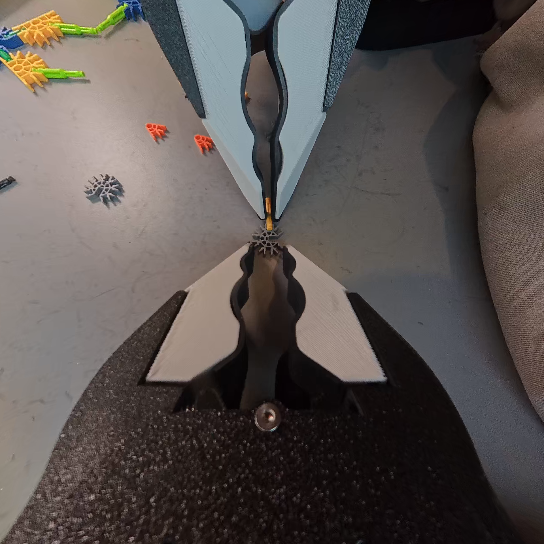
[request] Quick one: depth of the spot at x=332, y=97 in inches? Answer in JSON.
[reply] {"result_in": 4.4}
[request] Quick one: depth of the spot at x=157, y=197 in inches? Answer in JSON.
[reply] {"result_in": 6.4}
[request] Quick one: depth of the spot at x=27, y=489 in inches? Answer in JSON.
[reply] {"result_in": 4.5}
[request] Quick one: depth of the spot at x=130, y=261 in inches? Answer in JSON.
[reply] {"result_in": 5.9}
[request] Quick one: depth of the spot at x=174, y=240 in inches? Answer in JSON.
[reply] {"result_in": 6.1}
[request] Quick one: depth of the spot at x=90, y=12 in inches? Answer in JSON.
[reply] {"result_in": 8.1}
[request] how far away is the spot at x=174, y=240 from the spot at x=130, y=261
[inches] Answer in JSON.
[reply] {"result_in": 1.2}
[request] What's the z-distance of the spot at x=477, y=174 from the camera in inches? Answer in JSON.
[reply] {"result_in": 6.4}
